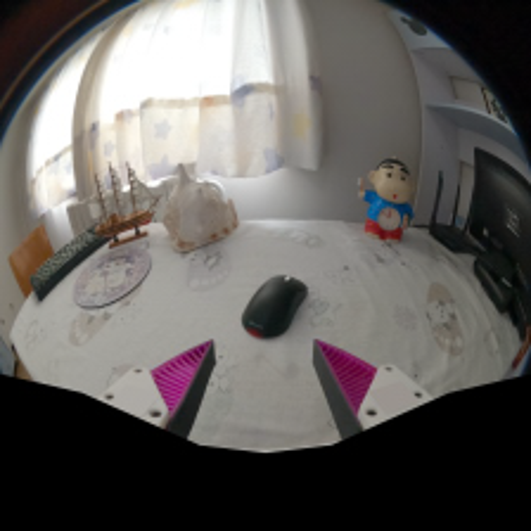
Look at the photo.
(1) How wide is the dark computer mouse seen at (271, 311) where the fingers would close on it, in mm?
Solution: That'd be about 60 mm.
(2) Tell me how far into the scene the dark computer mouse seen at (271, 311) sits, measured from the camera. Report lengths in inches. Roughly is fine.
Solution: It's about 11 in away.
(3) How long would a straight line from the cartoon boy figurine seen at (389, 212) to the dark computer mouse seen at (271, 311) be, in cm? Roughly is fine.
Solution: They're about 41 cm apart.
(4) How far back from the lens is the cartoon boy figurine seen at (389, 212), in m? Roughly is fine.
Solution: I'd say 0.45 m.
